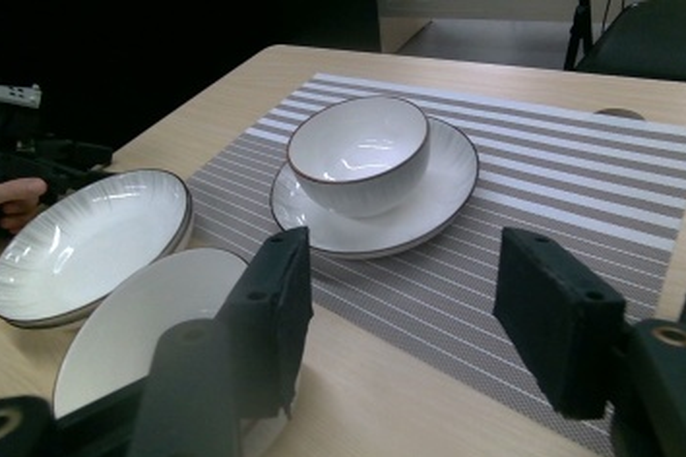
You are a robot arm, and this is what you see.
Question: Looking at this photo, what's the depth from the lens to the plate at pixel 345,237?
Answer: It's about 351 mm away.

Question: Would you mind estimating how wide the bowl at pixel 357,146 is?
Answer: Somewhere near 112 mm.

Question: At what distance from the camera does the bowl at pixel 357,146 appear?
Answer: Depth: 362 mm.

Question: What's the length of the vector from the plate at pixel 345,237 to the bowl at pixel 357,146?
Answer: Straight line: 79 mm.

